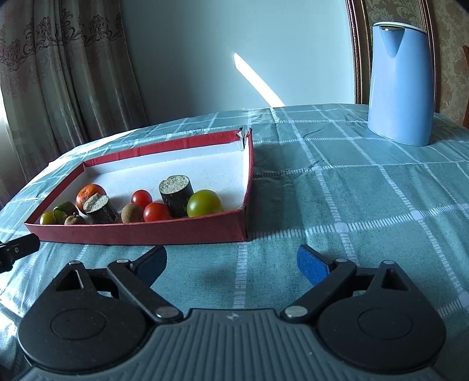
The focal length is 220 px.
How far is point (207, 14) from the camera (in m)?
0.832
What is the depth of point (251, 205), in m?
0.227
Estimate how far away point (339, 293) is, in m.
0.067
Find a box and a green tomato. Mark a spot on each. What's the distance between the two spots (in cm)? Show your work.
Box: at (217, 161), depth ≈ 31.9 cm
Green tomato: at (204, 202), depth ≈ 19.5 cm
Gap across the image ≈ 5.6 cm
Depth gap = 31.9 - 19.5 = 12.4 cm
Straight-line distance = √(gap across the image² + depth gap²) = √(5.6² + 12.4²) = 13.6 cm
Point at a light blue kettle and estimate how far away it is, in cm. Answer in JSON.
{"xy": [401, 90], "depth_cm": 26.7}
